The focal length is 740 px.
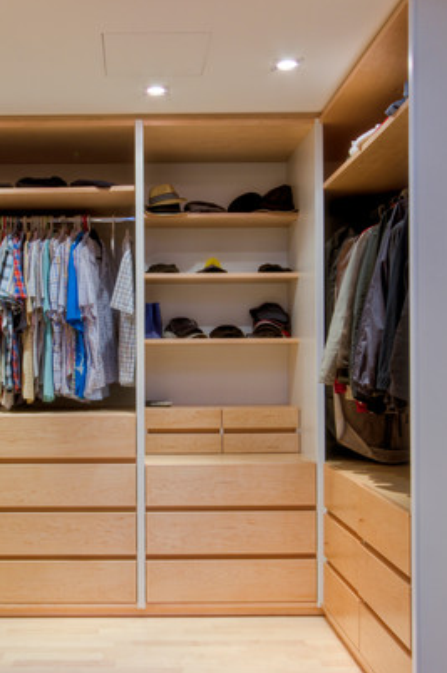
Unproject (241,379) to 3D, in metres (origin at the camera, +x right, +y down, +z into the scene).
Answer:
(0.08, 0.22, 3.82)

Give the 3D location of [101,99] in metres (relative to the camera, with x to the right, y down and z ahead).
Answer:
(-0.52, -0.98, 3.04)

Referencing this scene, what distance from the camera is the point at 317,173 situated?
3314 millimetres

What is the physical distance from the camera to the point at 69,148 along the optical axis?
139 inches

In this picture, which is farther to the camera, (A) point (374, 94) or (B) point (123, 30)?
(A) point (374, 94)

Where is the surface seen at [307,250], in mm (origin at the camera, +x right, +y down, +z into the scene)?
(360, -387, 3423)

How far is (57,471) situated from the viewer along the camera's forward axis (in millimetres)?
3187

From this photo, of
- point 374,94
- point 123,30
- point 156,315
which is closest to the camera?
point 123,30

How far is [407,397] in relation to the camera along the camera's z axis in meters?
2.41

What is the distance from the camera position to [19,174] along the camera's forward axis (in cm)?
373

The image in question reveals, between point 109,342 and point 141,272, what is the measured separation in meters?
0.35

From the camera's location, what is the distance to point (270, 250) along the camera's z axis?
386 cm

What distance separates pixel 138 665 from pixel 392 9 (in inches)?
95.0

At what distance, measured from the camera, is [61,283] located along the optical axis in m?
3.17

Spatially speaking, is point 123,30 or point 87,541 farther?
point 87,541

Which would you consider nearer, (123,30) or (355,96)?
(123,30)

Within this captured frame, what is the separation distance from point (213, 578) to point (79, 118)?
211 cm

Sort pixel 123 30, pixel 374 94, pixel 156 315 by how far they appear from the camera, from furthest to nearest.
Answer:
pixel 156 315
pixel 374 94
pixel 123 30

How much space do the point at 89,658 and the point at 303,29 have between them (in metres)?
2.38

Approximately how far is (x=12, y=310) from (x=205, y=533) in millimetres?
1308

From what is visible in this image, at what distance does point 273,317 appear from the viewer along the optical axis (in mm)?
3647

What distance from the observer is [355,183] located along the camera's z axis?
10.7 ft

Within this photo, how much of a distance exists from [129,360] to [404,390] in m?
1.31
